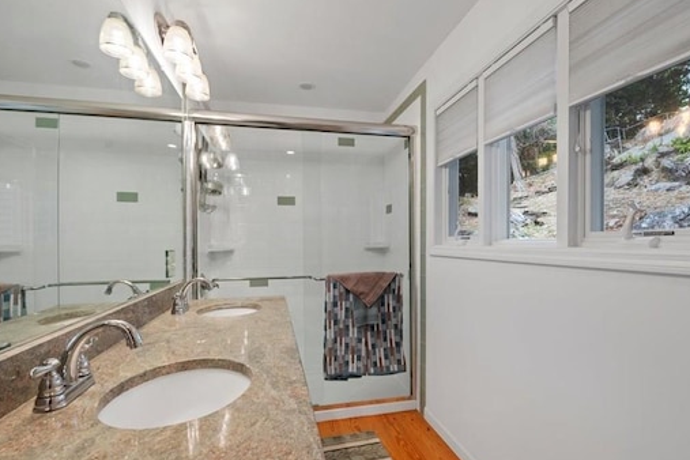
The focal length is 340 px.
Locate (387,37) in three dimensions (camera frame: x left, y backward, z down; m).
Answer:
(-0.25, -1.99, -1.11)

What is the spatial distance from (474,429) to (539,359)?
2.18 feet

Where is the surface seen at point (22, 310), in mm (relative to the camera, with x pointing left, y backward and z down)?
(692, -759, 177)

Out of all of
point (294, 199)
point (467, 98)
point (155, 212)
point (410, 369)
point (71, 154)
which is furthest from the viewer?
point (294, 199)

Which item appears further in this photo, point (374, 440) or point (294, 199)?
point (294, 199)

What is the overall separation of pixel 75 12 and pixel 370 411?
2.42m

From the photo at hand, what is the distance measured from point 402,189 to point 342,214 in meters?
0.52

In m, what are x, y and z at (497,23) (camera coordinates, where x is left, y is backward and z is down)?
(-0.69, -1.52, -0.92)

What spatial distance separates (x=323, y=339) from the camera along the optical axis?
2502 millimetres

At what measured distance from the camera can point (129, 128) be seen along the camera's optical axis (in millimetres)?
1283

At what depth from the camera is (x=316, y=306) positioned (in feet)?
8.57

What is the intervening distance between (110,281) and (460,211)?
175 cm

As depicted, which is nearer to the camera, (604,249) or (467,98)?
(604,249)

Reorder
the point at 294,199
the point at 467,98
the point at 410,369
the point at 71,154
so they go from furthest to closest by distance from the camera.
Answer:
the point at 294,199 > the point at 410,369 > the point at 467,98 > the point at 71,154

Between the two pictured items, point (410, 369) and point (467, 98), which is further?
point (410, 369)

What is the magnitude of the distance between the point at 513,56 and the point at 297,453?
1625 mm

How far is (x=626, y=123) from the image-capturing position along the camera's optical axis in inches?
40.8

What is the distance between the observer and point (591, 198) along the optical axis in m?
1.13

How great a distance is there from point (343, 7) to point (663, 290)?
5.78 feet

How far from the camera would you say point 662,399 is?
801 mm

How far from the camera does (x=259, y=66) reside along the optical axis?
234 centimetres

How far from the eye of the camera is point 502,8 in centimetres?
148

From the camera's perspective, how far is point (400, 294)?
2.40 metres
